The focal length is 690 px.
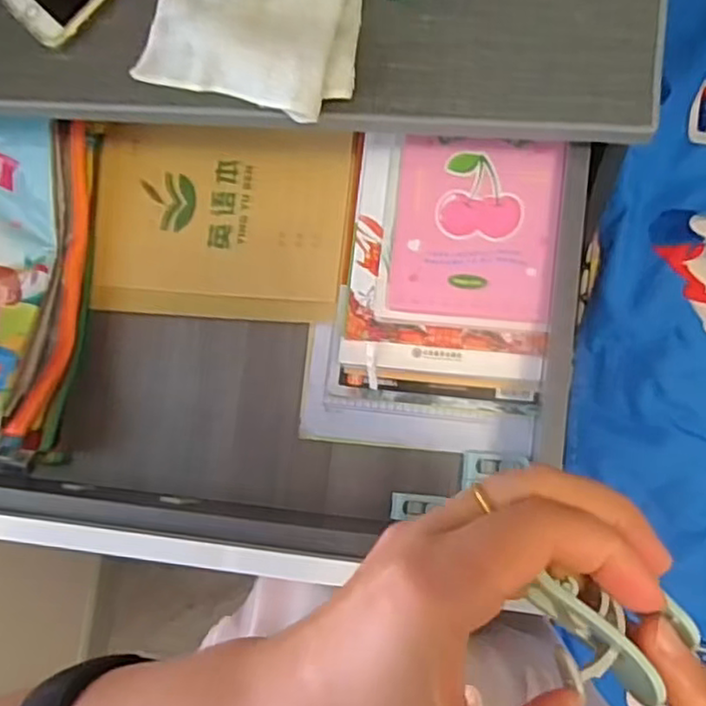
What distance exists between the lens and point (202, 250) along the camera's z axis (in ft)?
2.243

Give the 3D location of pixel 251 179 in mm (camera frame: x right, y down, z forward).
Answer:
(-93, -162, 678)

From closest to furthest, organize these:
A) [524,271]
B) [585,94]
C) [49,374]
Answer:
[585,94]
[524,271]
[49,374]

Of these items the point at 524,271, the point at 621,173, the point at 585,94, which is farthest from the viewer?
the point at 621,173

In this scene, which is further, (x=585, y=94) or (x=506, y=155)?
(x=506, y=155)

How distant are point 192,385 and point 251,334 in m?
0.075

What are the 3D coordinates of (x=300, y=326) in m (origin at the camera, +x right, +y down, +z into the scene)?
(-0.047, -0.023, 0.661)

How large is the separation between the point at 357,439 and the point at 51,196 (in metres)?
0.360

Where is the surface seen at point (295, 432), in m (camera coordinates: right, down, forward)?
(-0.051, 0.075, 0.638)

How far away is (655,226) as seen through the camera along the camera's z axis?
719 millimetres

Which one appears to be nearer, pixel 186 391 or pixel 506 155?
pixel 506 155

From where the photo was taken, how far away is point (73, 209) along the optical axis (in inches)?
26.84

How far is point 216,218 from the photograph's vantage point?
0.683 metres

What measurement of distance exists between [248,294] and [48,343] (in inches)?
7.32

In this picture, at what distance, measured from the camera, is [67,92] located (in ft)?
1.836

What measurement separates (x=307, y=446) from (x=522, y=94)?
0.341 m

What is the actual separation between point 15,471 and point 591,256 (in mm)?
633

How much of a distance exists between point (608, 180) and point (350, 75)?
36.8 centimetres

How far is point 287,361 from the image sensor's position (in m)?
0.656

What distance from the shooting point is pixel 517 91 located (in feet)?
1.587

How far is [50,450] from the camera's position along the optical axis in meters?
0.665

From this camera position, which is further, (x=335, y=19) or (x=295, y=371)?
(x=295, y=371)

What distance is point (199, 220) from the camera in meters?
0.687
